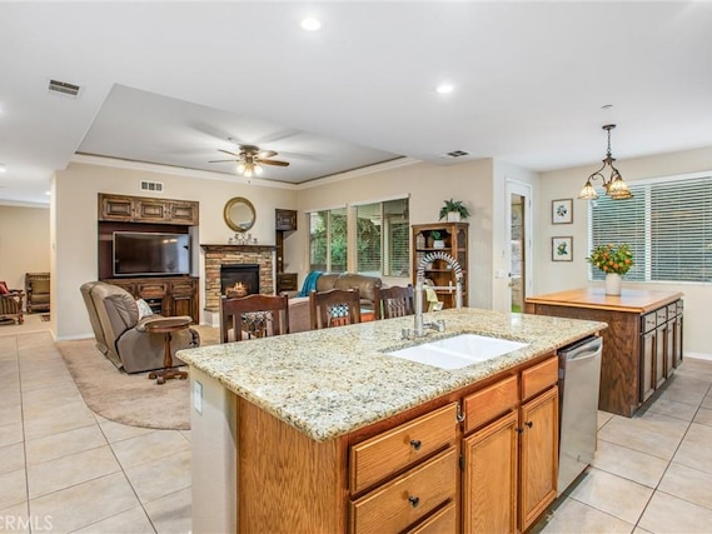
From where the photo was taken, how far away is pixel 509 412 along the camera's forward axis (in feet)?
5.67

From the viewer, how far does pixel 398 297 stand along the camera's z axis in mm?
3073

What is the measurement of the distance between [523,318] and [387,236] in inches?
182

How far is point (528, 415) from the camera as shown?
1832 mm

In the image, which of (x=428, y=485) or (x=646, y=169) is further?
(x=646, y=169)

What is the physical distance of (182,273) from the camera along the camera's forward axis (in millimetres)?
7417

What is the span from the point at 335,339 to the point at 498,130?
3282 mm

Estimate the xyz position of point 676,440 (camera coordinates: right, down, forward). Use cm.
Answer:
(229, 124, 292)

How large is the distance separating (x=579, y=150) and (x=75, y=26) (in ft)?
17.1

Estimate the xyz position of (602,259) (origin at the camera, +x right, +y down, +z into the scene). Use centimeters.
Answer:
(245, -7, 405)

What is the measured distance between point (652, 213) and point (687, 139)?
1.09 metres

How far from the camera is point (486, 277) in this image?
5604 millimetres

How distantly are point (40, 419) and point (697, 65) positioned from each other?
5.58 meters

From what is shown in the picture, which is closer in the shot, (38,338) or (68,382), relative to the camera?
(68,382)

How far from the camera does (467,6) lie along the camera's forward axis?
214 centimetres

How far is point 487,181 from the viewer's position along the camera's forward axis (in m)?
5.54

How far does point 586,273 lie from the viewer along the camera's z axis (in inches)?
237

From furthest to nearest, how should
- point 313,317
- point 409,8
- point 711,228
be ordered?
1. point 711,228
2. point 313,317
3. point 409,8

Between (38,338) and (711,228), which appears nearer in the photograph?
(711,228)

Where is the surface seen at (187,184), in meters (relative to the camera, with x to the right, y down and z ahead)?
(-3.06, -1.50, 7.32)

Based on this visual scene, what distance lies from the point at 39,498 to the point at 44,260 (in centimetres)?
1032

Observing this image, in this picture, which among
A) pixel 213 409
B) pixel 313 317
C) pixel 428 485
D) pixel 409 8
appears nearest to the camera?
pixel 428 485

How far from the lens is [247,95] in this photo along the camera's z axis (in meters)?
3.29
